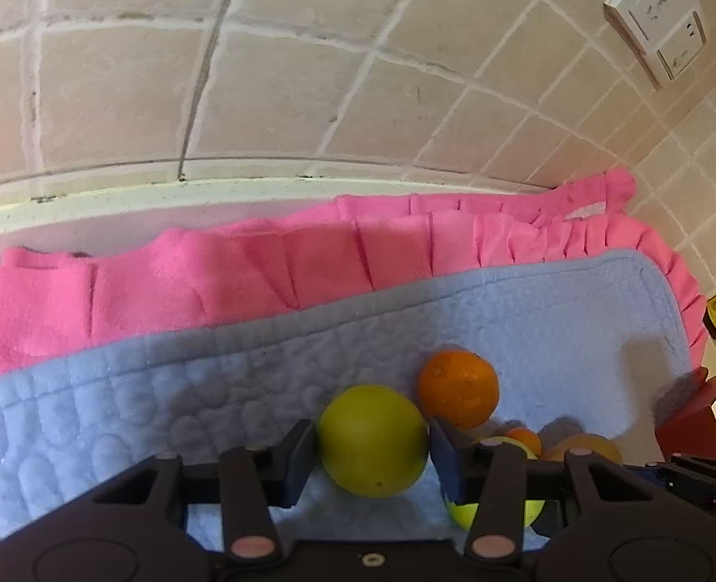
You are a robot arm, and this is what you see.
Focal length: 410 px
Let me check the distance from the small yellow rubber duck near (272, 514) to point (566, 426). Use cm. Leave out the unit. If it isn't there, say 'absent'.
absent

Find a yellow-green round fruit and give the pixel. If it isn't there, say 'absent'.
(372, 439)

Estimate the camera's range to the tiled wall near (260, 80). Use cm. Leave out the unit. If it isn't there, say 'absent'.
16.6

